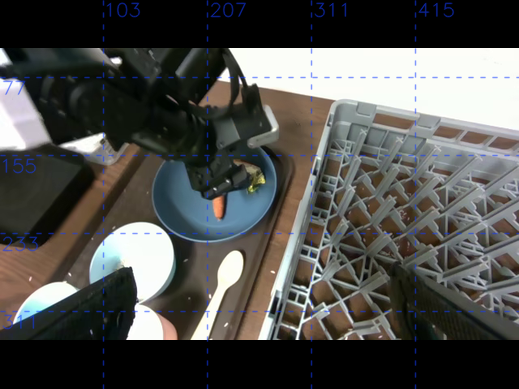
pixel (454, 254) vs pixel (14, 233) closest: pixel (454, 254)
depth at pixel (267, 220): 438mm
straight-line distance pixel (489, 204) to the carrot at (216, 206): 436mm
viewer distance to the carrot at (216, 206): 432mm
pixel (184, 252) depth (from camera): 418mm
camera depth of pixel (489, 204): 415mm
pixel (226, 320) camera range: 365mm
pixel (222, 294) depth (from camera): 376mm
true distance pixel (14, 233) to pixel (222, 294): 386mm
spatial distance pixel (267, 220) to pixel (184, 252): 143mm
